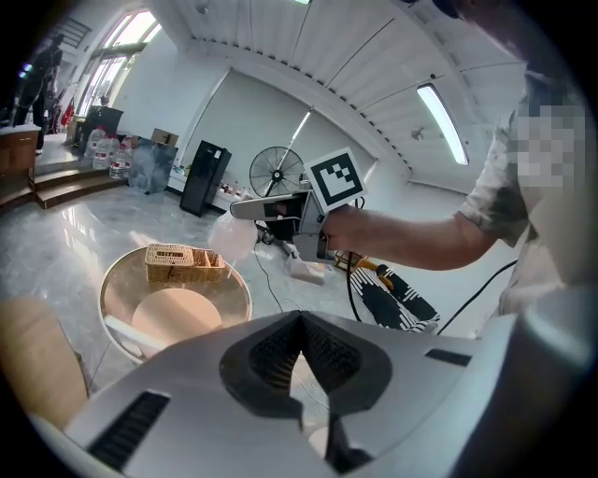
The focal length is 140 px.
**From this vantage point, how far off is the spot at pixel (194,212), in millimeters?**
I'd estimate 1947 mm.

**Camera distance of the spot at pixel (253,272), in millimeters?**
The depth is 1627 mm.

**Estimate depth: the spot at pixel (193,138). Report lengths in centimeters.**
Approximately 202.8 cm.

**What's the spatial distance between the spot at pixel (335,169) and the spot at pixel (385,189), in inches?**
It comes to 152.7 in.

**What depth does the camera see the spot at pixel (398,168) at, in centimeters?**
Close to 288.4 cm.

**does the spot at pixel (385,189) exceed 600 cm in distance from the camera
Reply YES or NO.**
NO

